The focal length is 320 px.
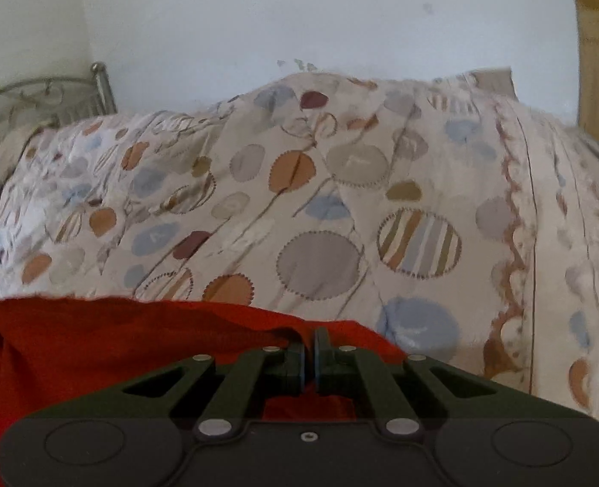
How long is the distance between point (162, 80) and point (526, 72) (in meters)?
1.632

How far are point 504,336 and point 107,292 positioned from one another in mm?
382

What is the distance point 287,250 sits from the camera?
0.284 meters

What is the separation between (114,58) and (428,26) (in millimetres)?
1592

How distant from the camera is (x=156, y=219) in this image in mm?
401

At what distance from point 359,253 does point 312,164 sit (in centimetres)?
13.9

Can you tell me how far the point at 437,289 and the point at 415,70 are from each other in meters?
1.092

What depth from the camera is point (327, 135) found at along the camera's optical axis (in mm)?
394

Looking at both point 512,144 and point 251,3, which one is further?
point 251,3

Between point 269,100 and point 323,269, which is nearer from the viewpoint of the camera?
point 323,269

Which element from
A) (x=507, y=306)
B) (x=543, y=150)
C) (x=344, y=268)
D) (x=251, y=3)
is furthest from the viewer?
(x=251, y=3)

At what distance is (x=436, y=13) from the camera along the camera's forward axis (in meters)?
0.854

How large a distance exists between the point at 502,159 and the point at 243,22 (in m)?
1.245

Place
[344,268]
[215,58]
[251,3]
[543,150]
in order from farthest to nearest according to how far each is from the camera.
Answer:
[215,58]
[251,3]
[543,150]
[344,268]

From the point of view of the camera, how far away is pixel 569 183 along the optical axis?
0.864ft

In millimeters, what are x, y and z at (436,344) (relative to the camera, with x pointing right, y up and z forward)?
(94, -68, 198)

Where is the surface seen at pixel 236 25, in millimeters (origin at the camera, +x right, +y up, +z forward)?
(-273, 931, 1117)

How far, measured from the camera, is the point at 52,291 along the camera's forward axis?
336 mm

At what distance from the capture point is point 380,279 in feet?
0.824

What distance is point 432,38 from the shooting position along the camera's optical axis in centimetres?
91.8

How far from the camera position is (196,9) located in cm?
110.6

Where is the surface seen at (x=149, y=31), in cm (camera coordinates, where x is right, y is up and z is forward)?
(-76.3, 107.7, 122.0)

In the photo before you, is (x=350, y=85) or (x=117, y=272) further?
(x=350, y=85)
